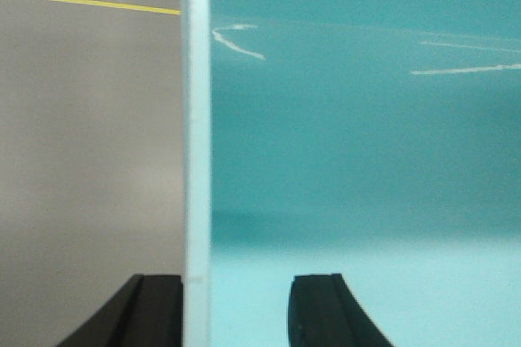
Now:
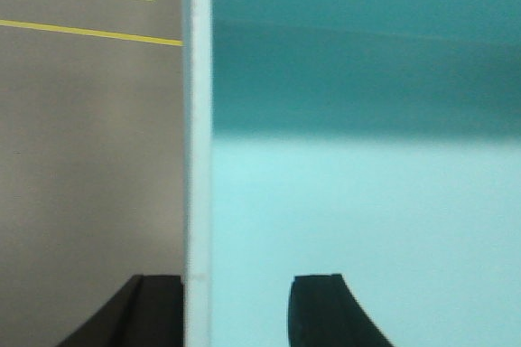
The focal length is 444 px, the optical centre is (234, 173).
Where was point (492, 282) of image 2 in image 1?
[490, 282]
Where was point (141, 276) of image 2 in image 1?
on the gripper
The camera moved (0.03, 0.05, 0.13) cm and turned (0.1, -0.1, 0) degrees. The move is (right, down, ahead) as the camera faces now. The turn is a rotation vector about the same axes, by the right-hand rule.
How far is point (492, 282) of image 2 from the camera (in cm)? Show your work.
In image 1: (490, 282)
Lens distortion: small
Corrected for the turn = (490, 282) rotated by (-0.1, 0.1, 0) degrees = (491, 283)
Disparity in x = 491 - 492 = -1 px, too small to triangulate
Estimated depth ≈ 20.1 cm
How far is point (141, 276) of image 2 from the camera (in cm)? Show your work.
In image 1: it moves with the camera, so can't triangulate
Estimated depth ≈ 11.0 cm
